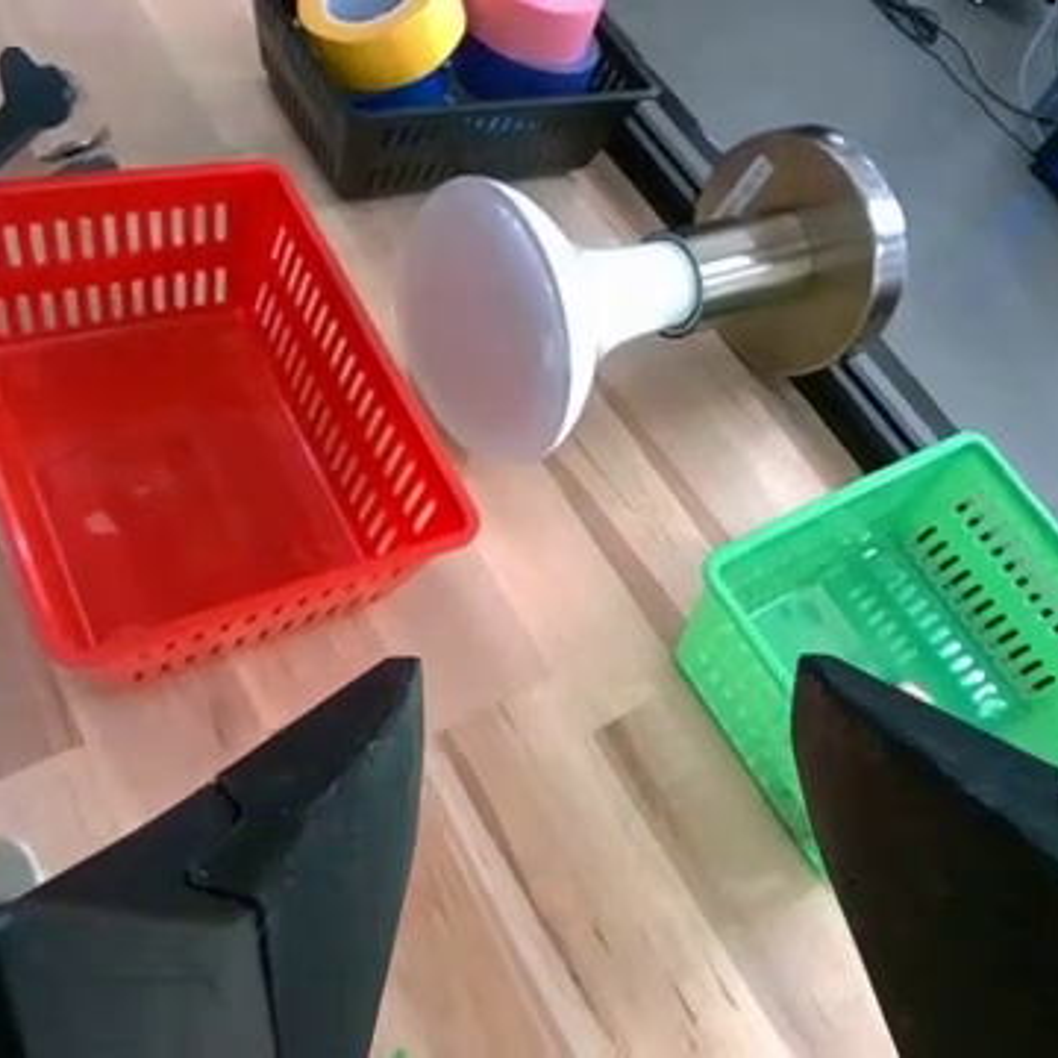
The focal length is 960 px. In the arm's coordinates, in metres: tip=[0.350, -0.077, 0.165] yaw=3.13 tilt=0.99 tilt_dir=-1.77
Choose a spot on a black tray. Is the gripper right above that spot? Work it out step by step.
Black tray: at (427, 119)
Where the gripper would land: (390, 972)
Gap right in the picture ~ -0.020 m (measured in the arm's xy plane; from this camera angle, the point appears right of the landing spot)
Gap up in the picture ~ 0.295 m
Picture right, in the arm's axes = (cos(yaw), sin(yaw)) = (cos(3.13), sin(3.13)) = (-1.000, 0.012)
Picture up, in the arm's axes = (-sin(yaw), cos(yaw)) = (-0.012, -1.000)
Move = gap right * picture right + gap up * picture up = -0.020 * (-1.000, 0.012) + 0.295 * (-0.012, -1.000) = (0.016, -0.295) m
Goal = tip + move = (0.350, -0.077) + (0.016, -0.295) = (0.366, -0.372) m
Length of the move = sqrt(0.016**2 + (-0.295)**2) = 0.295 m
Lined up (within 0.02 m)? 0.295 >= 0.02, so no
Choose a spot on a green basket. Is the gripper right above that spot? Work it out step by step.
Green basket: at (927, 636)
Where the gripper would land: (390, 972)
Gap right in the picture ~ 0.200 m
Gap up in the picture ~ 0.132 m
Picture right, in the arm's axes = (cos(yaw), sin(yaw)) = (cos(3.13), sin(3.13)) = (-1.000, 0.012)
Picture up, in the arm's axes = (-sin(yaw), cos(yaw)) = (-0.012, -1.000)
Move = gap right * picture right + gap up * picture up = 0.200 * (-1.000, 0.012) + 0.132 * (-0.012, -1.000) = (-0.202, -0.130) m
Goal = tip + move = (0.350, -0.077) + (-0.202, -0.130) = (0.148, -0.207) m
Length of the move = sqrt((-0.202)**2 + (-0.130)**2) = 0.240 m
Lined up (within 0.02 m)? 0.240 >= 0.02, so no
